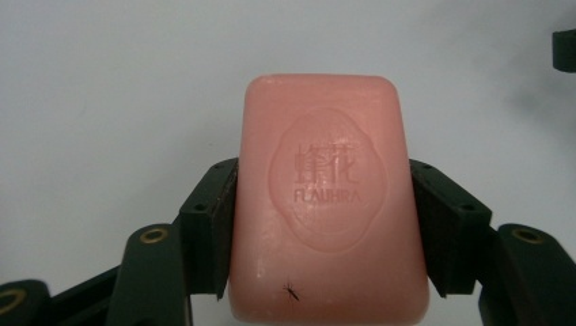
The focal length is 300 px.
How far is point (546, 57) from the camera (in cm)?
20.7
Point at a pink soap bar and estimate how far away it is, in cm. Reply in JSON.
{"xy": [329, 268], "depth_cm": 7.3}
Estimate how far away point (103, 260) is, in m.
0.139
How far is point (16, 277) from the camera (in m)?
0.134
